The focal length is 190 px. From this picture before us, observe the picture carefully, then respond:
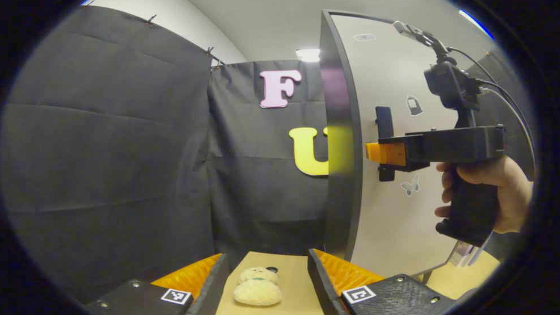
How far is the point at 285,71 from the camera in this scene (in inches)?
45.99

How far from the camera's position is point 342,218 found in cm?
39.8

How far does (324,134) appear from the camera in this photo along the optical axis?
1.10 meters

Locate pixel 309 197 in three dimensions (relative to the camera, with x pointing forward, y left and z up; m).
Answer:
(0.985, -0.170, -0.255)

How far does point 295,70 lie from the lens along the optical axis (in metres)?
1.18

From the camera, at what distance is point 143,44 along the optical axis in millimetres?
512

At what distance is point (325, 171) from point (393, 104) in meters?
0.76

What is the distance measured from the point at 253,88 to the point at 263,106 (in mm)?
173

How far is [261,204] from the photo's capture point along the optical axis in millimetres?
982

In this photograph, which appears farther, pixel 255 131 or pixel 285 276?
pixel 255 131

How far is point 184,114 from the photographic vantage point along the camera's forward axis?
0.83 m

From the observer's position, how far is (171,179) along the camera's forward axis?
28.60 inches

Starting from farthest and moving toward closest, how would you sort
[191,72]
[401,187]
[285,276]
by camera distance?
[191,72], [285,276], [401,187]

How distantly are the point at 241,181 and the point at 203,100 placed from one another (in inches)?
24.22

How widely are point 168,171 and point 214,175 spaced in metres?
0.31

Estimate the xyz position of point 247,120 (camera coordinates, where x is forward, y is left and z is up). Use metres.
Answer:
(1.050, 0.192, 0.255)

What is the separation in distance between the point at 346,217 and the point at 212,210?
2.747ft

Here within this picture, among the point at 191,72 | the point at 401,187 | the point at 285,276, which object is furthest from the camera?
the point at 191,72

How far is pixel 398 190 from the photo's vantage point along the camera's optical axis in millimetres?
302

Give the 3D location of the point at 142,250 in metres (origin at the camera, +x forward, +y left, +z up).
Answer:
(0.482, 0.544, -0.430)

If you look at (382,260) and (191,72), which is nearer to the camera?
(382,260)

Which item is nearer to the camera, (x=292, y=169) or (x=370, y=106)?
(x=370, y=106)

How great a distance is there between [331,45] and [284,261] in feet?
3.00
